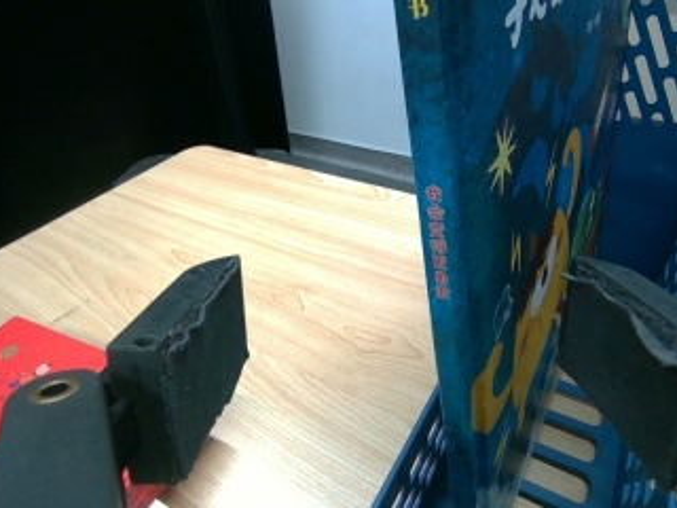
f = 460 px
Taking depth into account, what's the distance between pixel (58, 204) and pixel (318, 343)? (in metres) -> Roughly 1.43 metres.
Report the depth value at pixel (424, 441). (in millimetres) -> Roughly 179 millimetres.
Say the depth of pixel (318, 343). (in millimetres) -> Roughly 324 millimetres.
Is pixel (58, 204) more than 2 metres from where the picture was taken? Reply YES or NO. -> NO.
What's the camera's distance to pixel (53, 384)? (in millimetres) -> Roughly 64 millimetres.
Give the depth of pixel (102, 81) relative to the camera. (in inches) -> Roughly 57 inches.
